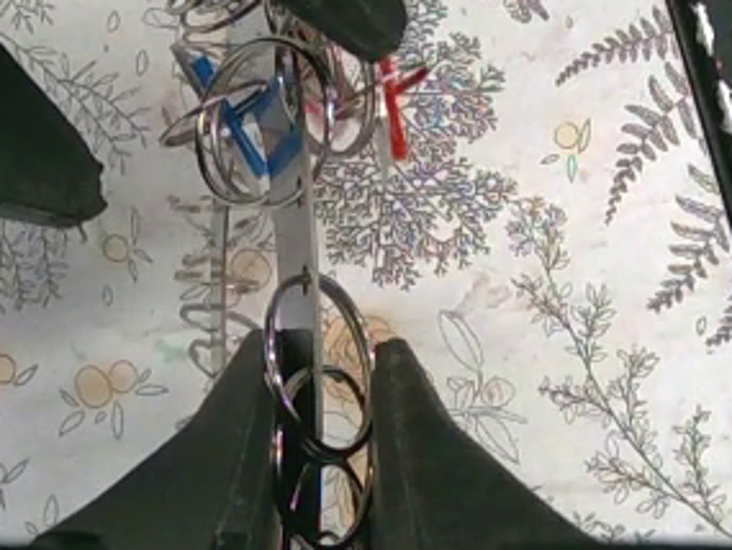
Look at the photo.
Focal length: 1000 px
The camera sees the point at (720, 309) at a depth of 29.4 centimeters.
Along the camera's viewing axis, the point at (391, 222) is 29.9 centimeters out.
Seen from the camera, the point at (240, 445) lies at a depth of 10.0 centimeters.
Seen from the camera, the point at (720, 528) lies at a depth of 29.7 centimeters.
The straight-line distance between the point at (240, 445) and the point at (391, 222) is 20.3 centimeters.
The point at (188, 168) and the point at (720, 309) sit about 16.3 centimeters from each other.
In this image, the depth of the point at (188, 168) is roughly 30.3 centimeters.
